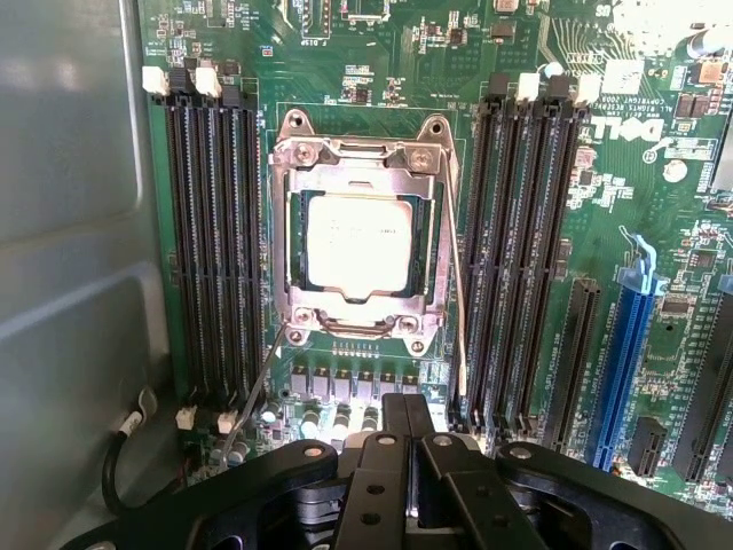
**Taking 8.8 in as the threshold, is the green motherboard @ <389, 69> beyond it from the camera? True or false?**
false

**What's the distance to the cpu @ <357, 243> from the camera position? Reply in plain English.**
It's 7.3 in away.

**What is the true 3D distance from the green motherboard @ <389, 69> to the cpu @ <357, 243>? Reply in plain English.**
About 2.7 in apart.

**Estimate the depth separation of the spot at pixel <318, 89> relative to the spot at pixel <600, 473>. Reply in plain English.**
Approximately 3.3 in.

